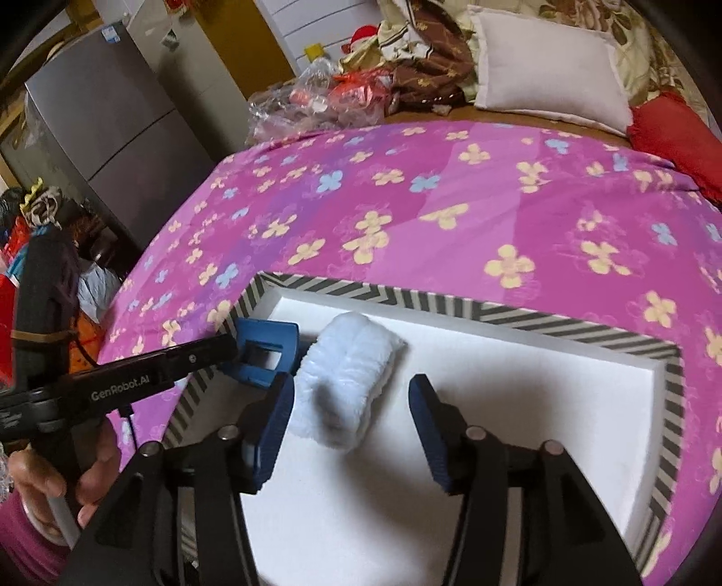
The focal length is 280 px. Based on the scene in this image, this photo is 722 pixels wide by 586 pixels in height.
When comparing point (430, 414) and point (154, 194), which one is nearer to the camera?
point (430, 414)

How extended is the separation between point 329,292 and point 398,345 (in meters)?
0.071

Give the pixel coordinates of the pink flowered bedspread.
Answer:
(451, 203)

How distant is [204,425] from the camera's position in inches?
7.60

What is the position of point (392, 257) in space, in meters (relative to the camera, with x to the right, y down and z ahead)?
(0.038, -0.044, 0.229)

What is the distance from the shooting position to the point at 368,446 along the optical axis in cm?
15.3

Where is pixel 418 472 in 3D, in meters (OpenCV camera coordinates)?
(0.040, 0.093, 0.133)

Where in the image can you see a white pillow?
[546,68]

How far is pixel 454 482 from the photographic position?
6.3 centimetres

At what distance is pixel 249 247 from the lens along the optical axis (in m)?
0.342

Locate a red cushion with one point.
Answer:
(677, 135)

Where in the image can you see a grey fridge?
(113, 113)

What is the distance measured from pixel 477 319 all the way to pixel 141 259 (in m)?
0.706

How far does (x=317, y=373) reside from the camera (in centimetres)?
14.9

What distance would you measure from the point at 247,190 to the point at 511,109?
1.958 feet

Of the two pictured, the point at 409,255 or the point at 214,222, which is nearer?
the point at 409,255

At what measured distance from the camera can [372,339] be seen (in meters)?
0.154

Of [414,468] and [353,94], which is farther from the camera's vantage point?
[353,94]

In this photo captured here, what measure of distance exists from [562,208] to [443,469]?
24.9cm

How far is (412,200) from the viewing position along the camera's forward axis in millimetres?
277

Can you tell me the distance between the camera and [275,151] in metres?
0.574
